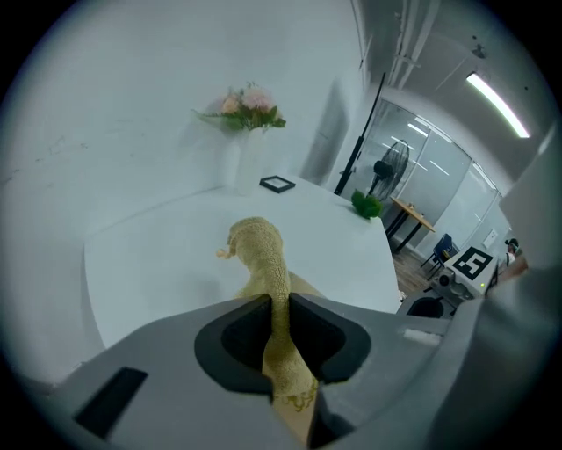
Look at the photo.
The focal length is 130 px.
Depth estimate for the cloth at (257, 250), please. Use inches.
~4.4 in

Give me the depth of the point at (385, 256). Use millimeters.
~371 mm

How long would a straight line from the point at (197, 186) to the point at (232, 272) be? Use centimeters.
~29.3 cm

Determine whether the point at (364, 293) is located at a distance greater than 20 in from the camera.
no

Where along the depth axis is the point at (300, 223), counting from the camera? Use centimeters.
~38.0 cm

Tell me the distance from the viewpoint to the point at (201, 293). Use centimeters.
~16.4 cm

